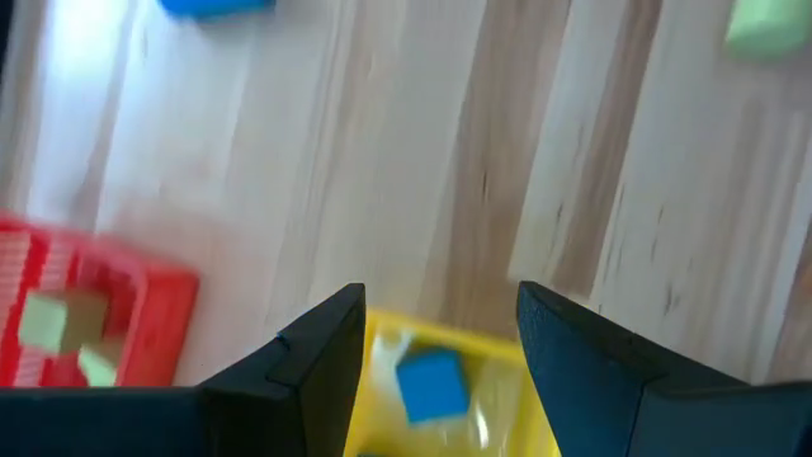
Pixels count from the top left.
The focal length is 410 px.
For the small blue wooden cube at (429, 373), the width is 1.2 in.
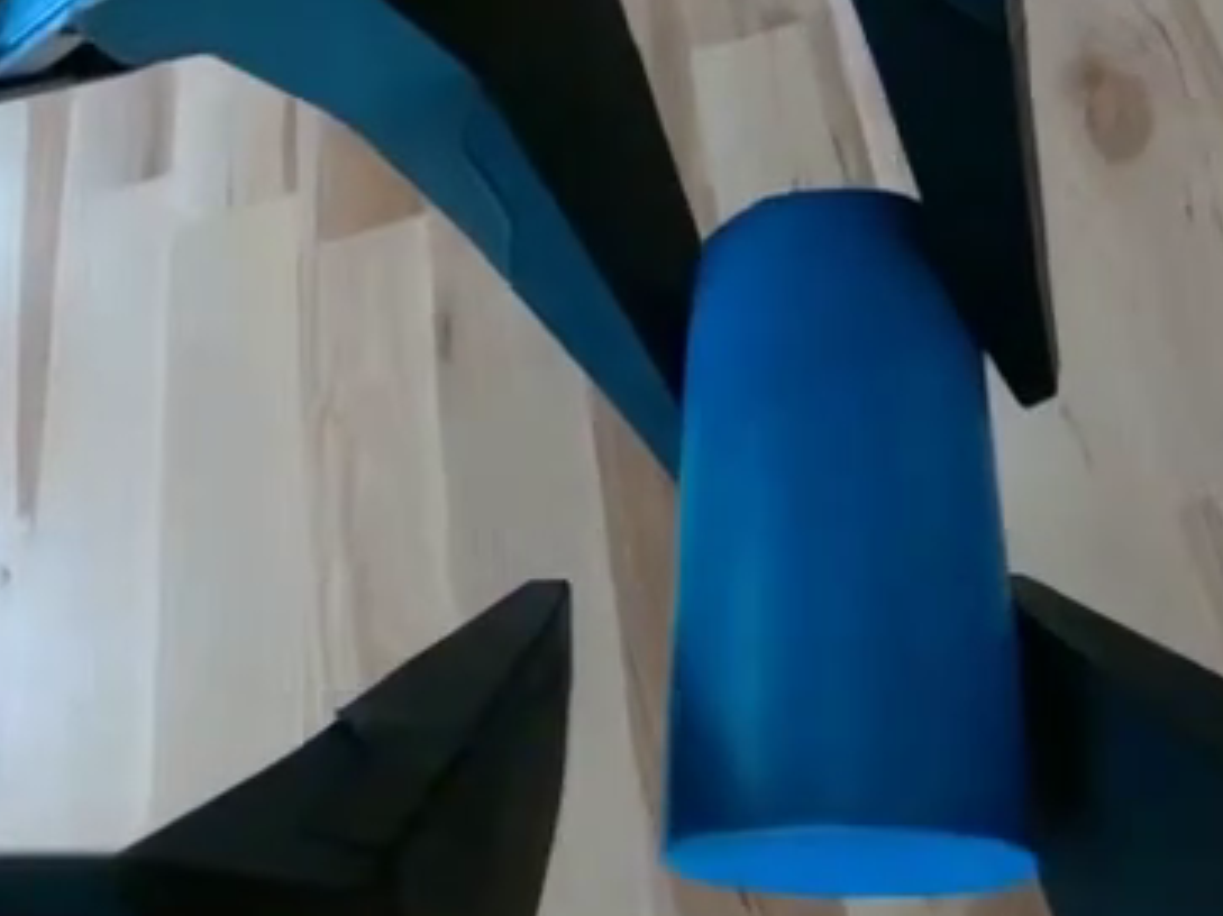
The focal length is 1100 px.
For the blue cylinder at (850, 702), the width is 1.0 in.
